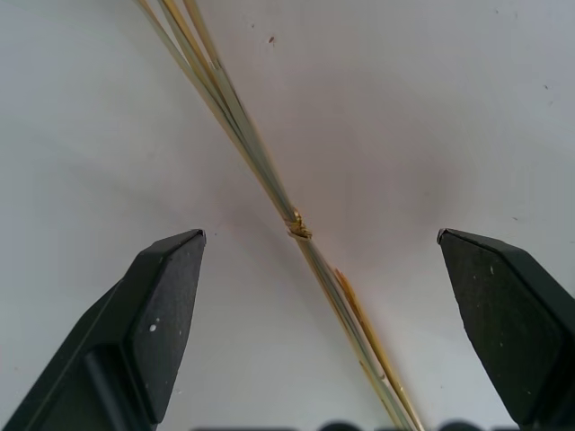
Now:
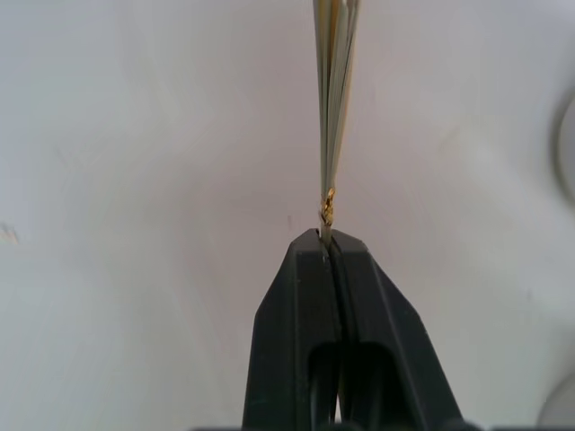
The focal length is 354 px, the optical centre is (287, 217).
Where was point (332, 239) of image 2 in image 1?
on the gripper
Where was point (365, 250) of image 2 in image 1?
on the gripper
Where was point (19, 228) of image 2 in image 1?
out of view
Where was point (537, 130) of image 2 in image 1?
out of view
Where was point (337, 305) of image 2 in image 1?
on the gripper
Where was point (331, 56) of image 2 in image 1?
moved
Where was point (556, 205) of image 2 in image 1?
out of view
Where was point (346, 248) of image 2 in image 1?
on the gripper
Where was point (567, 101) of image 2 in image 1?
out of view
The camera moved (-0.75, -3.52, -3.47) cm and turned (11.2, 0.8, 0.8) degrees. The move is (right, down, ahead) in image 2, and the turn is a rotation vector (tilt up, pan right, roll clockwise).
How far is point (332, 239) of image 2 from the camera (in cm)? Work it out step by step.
In image 1: it moves with the camera, so can't triangulate
Estimated depth ≈ 8.5 cm
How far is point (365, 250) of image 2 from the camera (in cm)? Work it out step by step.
In image 1: it moves with the camera, so can't triangulate
Estimated depth ≈ 7.9 cm
